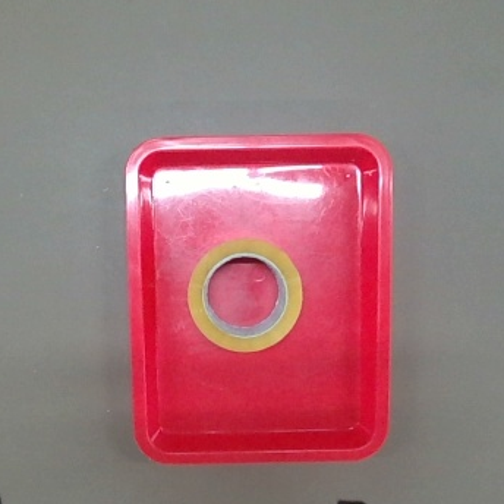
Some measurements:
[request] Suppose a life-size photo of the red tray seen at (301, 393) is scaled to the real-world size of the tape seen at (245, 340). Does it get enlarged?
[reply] no
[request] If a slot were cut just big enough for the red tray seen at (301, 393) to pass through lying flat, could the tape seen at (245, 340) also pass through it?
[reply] yes
